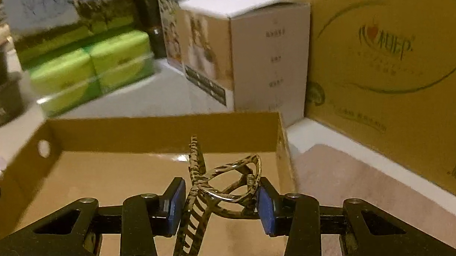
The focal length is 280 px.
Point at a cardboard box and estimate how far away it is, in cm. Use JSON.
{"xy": [244, 43], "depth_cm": 29.5}
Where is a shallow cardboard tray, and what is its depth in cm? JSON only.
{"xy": [110, 160], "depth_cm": 36.3}
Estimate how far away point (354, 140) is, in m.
0.362
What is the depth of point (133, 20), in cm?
56.8
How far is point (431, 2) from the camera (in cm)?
20.2
